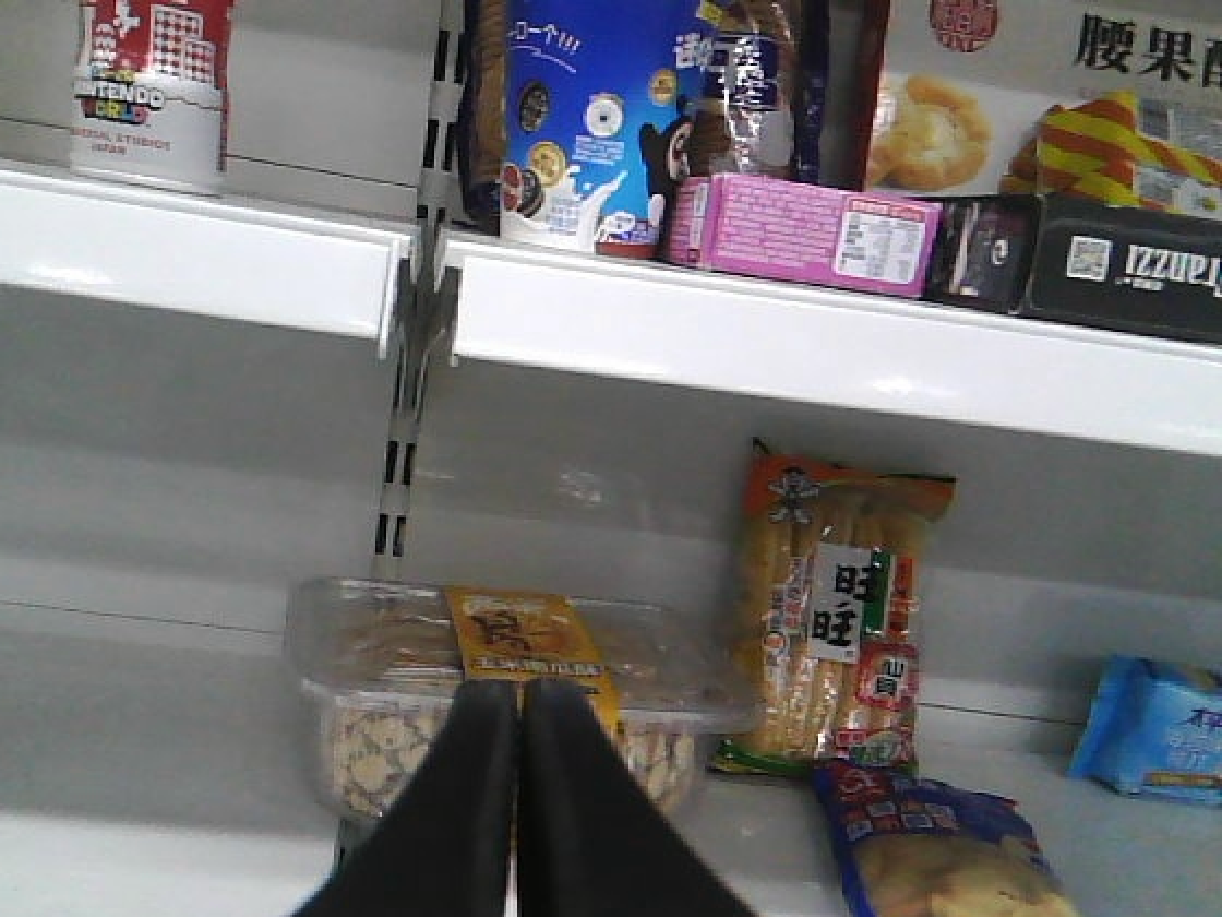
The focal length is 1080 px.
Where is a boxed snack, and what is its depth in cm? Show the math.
Location: (738, 223)
Edge pixels: (676, 213), (930, 253)
Size in pixels = √((930 - 676)² + (253 - 213)²) = 257 px
True size ≈ 9.5 cm
Depth = focal length × true size / size in pixels = 1080 × 9.5 / 257 = 39.9 cm
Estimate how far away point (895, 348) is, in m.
0.307
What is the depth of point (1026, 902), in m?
0.498
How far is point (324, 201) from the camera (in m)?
0.646
